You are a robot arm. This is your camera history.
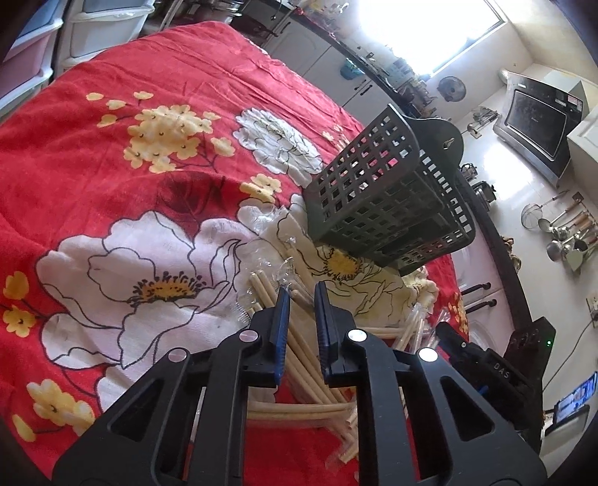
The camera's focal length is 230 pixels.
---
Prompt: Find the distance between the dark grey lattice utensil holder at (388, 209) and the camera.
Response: 6.7 inches

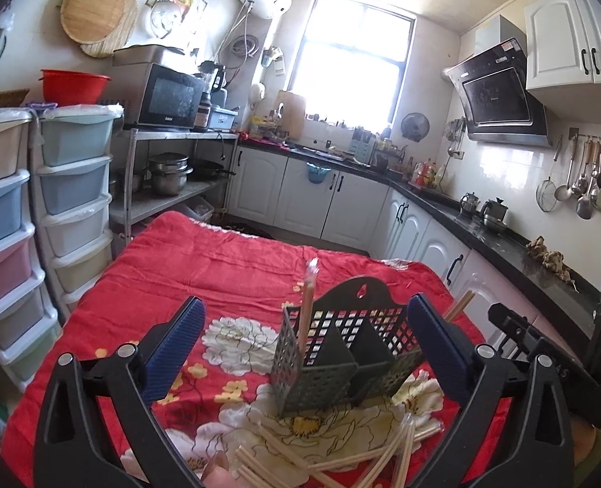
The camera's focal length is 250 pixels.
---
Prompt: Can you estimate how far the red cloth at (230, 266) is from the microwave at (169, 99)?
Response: 33.2 inches

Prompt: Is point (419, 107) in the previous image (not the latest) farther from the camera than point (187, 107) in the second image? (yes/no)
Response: yes

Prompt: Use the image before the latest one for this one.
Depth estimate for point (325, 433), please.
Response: 4.4 inches

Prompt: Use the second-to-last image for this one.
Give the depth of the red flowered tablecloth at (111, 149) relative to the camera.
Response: 4.3 inches

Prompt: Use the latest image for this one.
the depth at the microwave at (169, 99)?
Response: 32.6 inches

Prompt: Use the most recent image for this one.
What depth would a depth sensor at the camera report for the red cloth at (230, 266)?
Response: 19.9 inches

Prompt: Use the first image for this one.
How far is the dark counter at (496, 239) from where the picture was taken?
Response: 19.2 inches

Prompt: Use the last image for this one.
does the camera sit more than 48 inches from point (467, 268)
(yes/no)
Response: no

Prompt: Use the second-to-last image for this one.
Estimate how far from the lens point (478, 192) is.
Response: 36.8 inches

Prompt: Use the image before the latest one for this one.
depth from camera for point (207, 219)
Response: 5.5 inches

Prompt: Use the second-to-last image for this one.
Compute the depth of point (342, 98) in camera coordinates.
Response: 61.7 inches

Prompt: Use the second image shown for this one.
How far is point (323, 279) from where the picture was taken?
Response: 21.1 inches

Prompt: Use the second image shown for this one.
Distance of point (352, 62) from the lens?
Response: 79.4 inches

